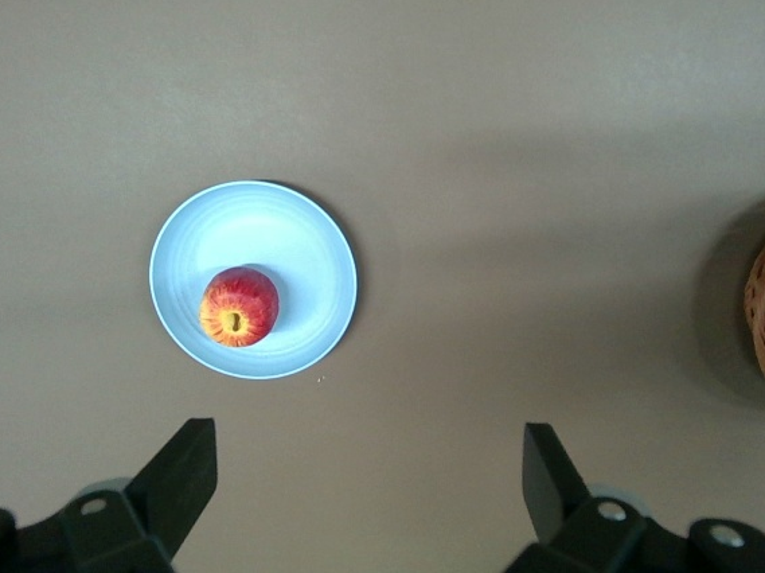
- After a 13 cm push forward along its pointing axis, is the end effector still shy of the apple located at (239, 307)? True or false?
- True
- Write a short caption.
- A red and yellow apple sits on a light blue plate in front of an open robot gripper.
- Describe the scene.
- A light blue plate holding a red and yellow apple rests on a plain greyish-beige surface. Two black gripper fingers reach in from the bottom corners. Part of a brown woven object, likely a basket, shows at the right edge beside a dark shadow.
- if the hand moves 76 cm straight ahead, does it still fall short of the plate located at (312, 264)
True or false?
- False
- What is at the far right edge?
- Part of a brown woven object, likely a basket
